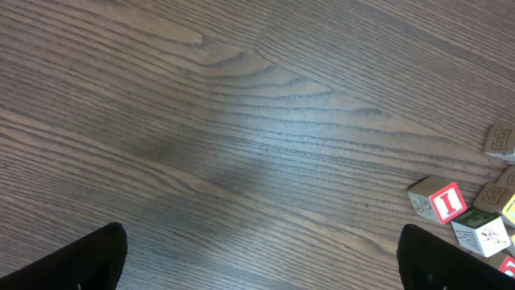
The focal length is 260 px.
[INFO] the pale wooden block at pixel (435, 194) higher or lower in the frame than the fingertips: Higher.
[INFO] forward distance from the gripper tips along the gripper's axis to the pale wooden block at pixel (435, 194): 12.1cm.
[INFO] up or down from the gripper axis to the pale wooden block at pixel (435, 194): Down.
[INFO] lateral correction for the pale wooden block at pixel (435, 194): Right.
